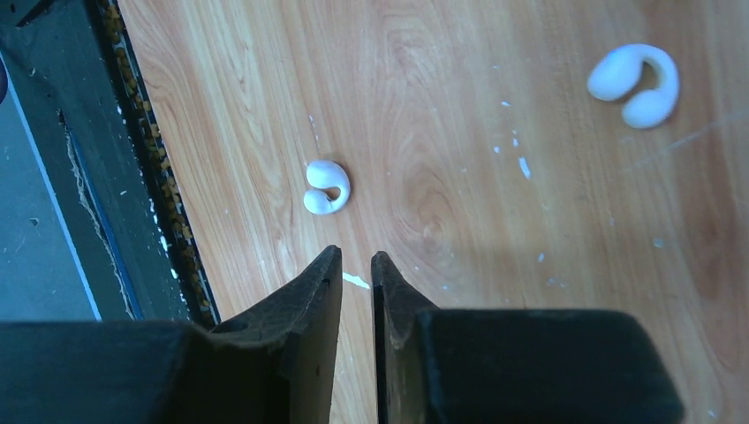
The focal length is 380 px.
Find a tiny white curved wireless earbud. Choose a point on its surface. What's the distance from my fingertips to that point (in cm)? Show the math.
Where the fingertips would meet: pixel (355, 255), depth ≈ 14.9 cm
Tiny white curved wireless earbud: pixel (615, 75), depth ≈ 12.2 cm
Ahead = object depth - fingertip depth = 12.2 - 14.9 = -2.7 cm
Right of the fingertips ≈ 8.6 cm
Down from the fingertips ≈ -6.2 cm
Total distance = sqrt(ahead^2 + right^2 + down^2) = sqrt((-2.7)^2 + 8.6^2 + (-6.2)^2) = 10.9 cm
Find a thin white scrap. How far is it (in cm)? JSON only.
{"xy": [351, 278], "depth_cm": 20.4}
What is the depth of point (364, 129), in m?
0.181
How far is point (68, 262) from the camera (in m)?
0.336
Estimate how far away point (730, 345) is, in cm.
13.5
